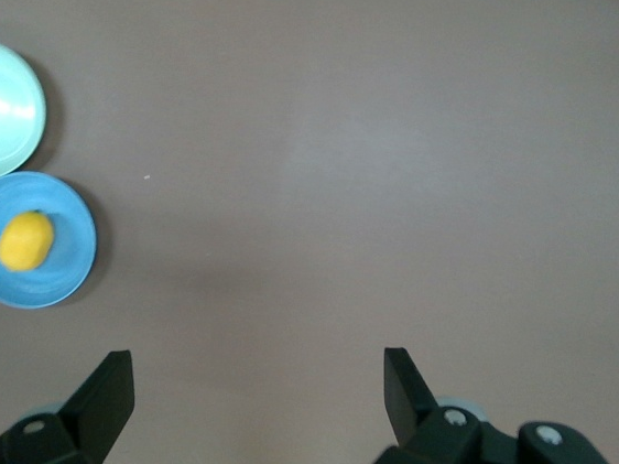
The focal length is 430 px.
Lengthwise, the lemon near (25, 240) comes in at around 8.9 centimeters.
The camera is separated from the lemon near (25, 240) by 58.1 centimeters.
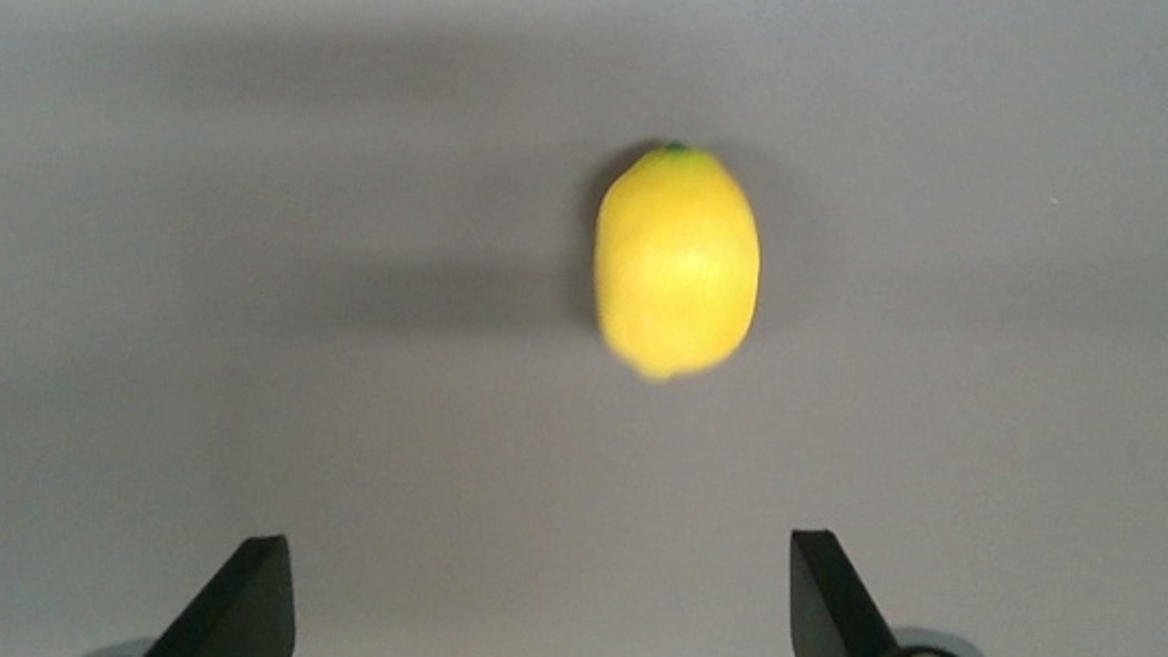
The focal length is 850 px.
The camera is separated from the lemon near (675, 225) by 28.8 centimeters.
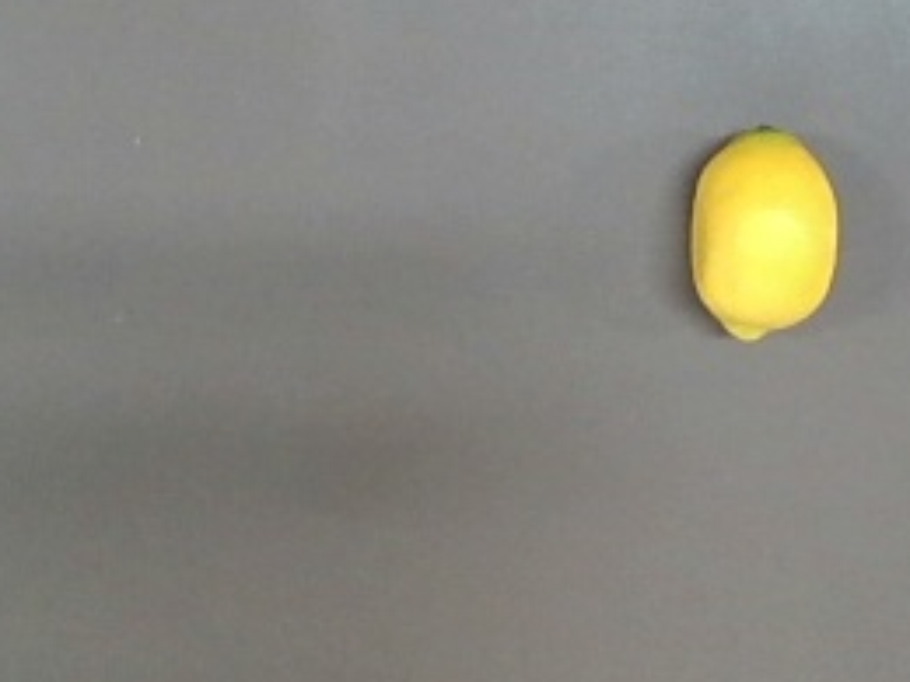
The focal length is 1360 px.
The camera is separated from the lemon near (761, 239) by 55.6 centimeters.
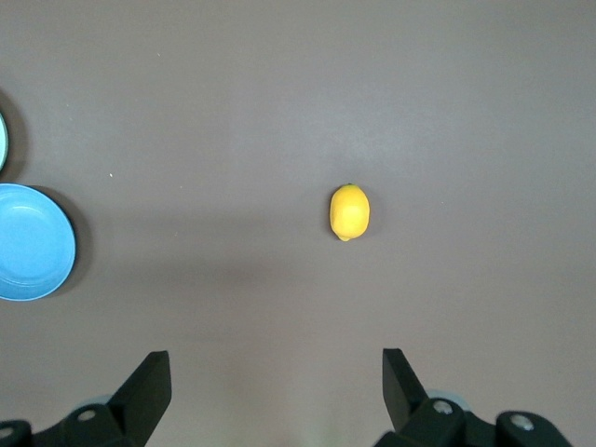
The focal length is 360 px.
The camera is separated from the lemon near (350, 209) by 54.9 centimeters.
